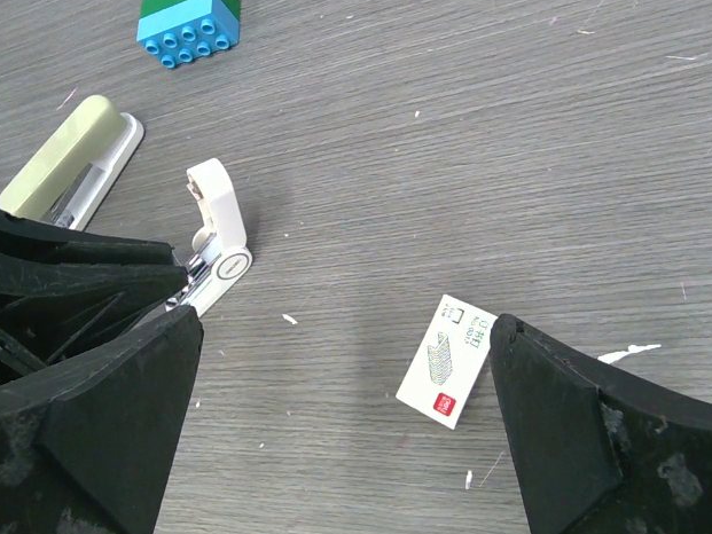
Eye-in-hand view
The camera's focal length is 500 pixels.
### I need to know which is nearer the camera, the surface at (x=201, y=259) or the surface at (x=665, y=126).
the surface at (x=665, y=126)

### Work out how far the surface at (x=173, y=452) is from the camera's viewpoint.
0.129 m

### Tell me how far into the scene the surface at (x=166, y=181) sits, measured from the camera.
0.343 m

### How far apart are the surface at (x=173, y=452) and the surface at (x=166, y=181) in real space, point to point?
0.254 m

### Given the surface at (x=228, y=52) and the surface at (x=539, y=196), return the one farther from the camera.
the surface at (x=228, y=52)

